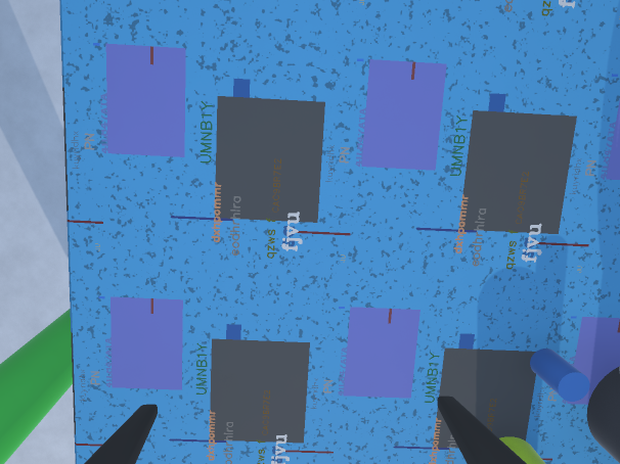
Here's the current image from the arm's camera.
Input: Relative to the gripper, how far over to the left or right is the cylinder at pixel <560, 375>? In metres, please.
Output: right by 0.158
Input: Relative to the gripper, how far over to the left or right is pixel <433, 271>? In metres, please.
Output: right by 0.088
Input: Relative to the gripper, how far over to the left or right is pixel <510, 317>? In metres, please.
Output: right by 0.140
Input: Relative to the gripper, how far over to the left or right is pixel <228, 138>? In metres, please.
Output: left by 0.039
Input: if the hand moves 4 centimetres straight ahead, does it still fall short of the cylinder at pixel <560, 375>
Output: Yes
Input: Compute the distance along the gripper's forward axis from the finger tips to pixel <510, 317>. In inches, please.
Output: 4.8
